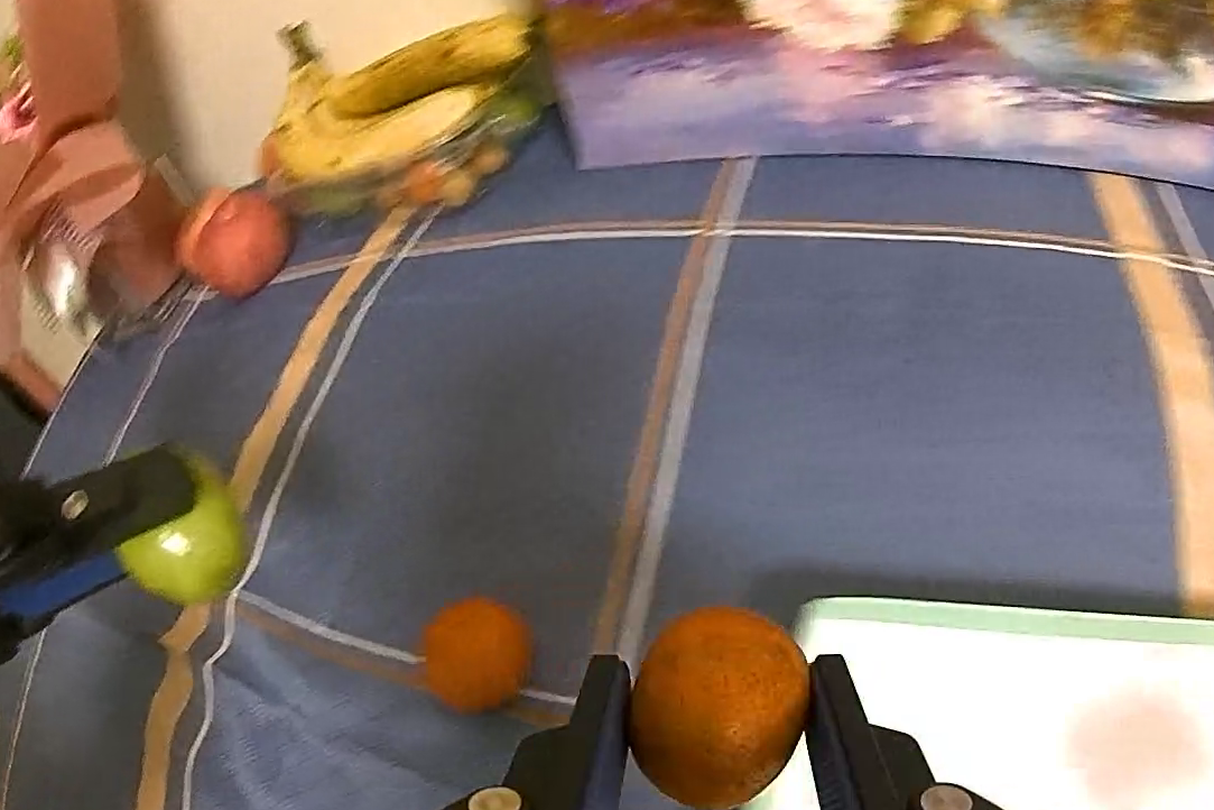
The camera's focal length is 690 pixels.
Does the small tan round fruit seen at (722, 691) have a width larger than 50 mm? Yes or no? No
From where this photo was taken, how far away is the small tan round fruit seen at (722, 691)? 101 mm
